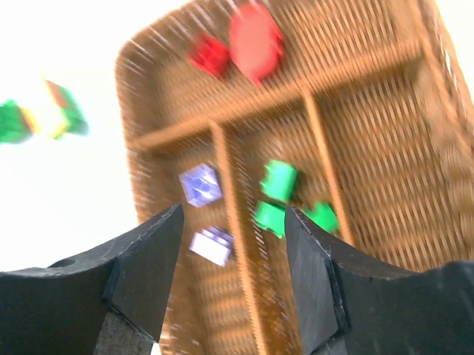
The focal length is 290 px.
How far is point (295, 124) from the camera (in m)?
0.295
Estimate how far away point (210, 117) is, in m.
0.267
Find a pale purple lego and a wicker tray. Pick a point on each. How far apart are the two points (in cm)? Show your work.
Pale purple lego: pixel (212, 242), depth ≈ 28.4 cm
Wicker tray: pixel (366, 106), depth ≈ 27.3 cm
Difference across the image ≈ 19.5 cm
Depth difference = 28.4 − 27.3 = 1.1 cm
Total distance = √(difference across the image² + depth difference²) = √(19.5² + 1.1²) = 19.5 cm
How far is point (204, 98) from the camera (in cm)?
33.2
